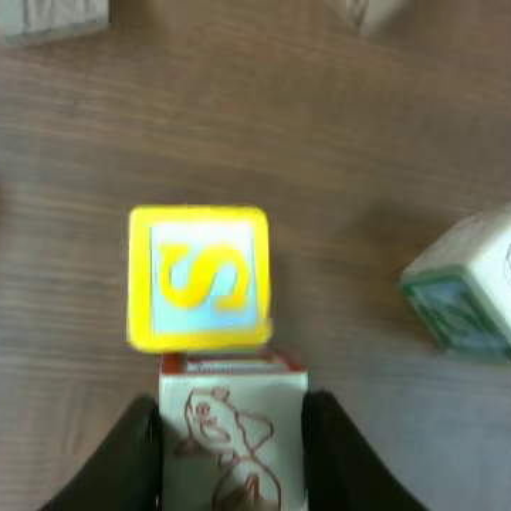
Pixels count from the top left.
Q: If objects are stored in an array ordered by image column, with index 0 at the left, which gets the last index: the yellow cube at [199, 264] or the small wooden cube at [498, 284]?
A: The small wooden cube.
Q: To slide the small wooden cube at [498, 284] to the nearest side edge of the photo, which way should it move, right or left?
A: Right.
